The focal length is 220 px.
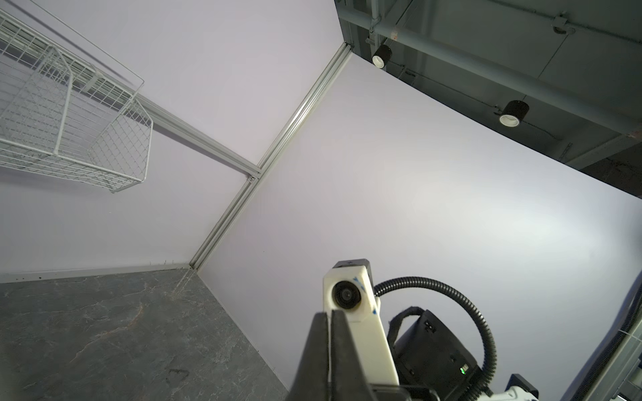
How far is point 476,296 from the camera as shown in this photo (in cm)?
61.8

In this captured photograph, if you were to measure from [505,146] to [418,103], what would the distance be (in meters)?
0.286

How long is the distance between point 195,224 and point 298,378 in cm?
81.3

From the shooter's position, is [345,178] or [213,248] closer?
[345,178]

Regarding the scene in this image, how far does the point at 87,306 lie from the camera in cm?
46.2

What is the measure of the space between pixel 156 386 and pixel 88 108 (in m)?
0.487

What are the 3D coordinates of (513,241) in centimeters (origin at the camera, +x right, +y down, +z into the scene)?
(51.8, 11.2, 62.0)

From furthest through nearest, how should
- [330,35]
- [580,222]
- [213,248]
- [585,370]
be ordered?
[213,248] → [330,35] → [580,222] → [585,370]

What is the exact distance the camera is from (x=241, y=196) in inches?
33.00

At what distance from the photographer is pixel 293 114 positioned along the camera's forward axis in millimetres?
835

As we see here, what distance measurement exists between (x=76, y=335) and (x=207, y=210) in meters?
0.407

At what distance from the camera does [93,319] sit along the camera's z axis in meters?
0.448

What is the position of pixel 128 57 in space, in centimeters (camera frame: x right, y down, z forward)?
(-34.3, -22.9, 39.2)

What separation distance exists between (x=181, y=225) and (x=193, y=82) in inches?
16.23

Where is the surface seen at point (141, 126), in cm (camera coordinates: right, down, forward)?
(-37.7, -13.6, 46.0)

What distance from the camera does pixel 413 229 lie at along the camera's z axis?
0.691 m

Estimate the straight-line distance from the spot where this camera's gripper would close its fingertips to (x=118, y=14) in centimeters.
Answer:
53.1

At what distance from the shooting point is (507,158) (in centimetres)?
66.2

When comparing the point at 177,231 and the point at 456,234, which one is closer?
the point at 456,234

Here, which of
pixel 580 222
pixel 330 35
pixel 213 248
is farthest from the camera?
pixel 213 248

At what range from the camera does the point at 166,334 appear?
0.523 meters

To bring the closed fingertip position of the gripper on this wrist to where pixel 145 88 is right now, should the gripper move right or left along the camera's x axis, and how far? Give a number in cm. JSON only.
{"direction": "left", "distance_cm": 34.8}

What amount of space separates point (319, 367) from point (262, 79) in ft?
2.311

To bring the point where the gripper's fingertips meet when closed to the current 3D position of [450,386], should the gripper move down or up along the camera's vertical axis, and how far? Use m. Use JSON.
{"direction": "down", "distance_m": 0.099}

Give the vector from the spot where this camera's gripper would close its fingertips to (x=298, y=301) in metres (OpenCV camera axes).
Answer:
(-0.084, 0.260, 0.624)

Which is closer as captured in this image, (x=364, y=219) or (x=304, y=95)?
(x=364, y=219)

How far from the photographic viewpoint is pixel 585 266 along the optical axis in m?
0.569
